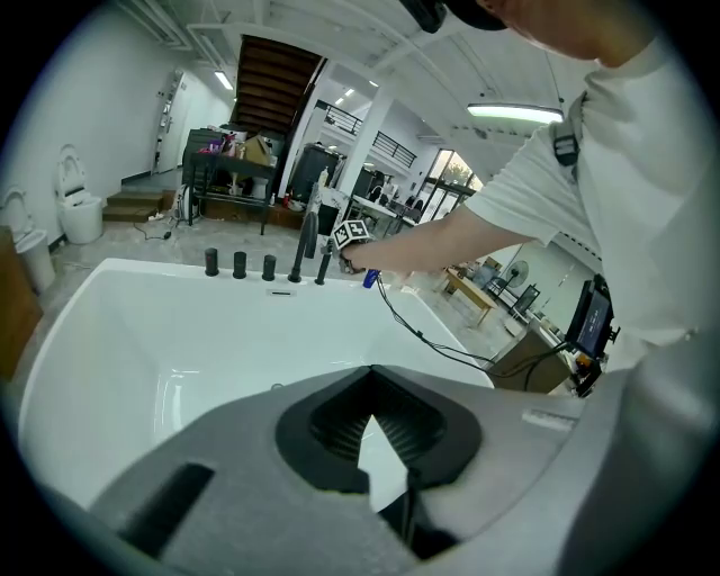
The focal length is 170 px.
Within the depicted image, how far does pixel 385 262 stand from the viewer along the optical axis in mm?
457

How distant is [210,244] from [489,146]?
471.3 cm

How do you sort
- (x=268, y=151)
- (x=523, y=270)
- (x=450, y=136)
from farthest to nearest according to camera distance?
(x=523, y=270)
(x=450, y=136)
(x=268, y=151)

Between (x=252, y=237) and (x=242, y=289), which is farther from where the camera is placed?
(x=252, y=237)

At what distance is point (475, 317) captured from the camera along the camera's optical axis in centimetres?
277.4

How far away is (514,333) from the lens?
9.550ft

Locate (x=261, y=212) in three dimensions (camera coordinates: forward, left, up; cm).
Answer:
(222.1, 155.9, 110.9)

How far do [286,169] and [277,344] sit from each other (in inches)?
110.05

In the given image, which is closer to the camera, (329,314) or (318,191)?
(329,314)

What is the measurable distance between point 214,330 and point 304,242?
0.384m

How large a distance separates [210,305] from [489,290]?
615.0 centimetres

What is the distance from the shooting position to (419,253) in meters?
0.388

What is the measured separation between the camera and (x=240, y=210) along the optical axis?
2.032 metres

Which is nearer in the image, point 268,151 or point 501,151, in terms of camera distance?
point 268,151

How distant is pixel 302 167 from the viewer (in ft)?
7.459

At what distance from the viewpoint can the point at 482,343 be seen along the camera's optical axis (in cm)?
213.3

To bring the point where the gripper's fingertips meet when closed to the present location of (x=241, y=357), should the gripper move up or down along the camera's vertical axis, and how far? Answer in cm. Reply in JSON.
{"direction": "down", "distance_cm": 12.9}

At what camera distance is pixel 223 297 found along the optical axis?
44.7 cm

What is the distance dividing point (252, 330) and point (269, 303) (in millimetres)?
122

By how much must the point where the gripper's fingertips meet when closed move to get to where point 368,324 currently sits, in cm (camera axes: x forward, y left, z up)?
(54.9, -0.6, -10.1)

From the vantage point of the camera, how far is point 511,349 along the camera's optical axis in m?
1.065

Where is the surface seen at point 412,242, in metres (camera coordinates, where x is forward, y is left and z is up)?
(0.391, -0.113, 0.103)

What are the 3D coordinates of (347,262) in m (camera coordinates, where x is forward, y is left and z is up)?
(0.544, 0.058, 0.074)

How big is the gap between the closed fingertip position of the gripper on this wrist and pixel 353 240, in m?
0.430

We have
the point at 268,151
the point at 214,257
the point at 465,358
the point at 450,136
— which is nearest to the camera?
the point at 214,257

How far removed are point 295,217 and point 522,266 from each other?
5.576 meters

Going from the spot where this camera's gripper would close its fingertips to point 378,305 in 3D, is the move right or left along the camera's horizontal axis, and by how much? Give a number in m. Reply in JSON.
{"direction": "right", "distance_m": 0.054}
